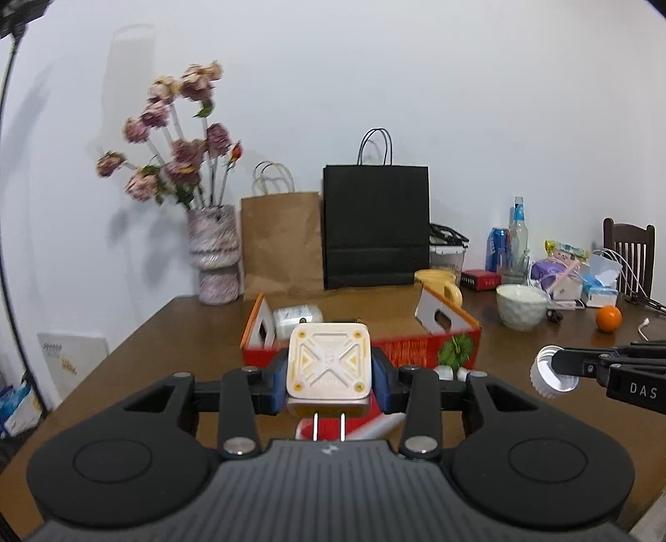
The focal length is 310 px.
- Find the white ribbed lid. Give the pixel, then the depth in m. Don't guess: give 'n/a' if it isn't shown.
= [550, 375], 0.175 m
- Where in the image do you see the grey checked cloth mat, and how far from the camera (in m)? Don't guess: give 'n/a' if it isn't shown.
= n/a
- Guess how far the cream square charger plug is from the lens. Use m. Don't guess: give 'n/a' if it isn't shown.
= 0.126
- How much more depth does pixel [381, 91] have than the open red cardboard box at [408, 350], in m? Don't guess: give 'n/a' if it isn't shown.
= 0.347
- What's the as-the-crow-flies distance from pixel [359, 22] to pixel [426, 48], in m?
= 0.215
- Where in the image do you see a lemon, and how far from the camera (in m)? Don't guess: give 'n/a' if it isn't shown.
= n/a
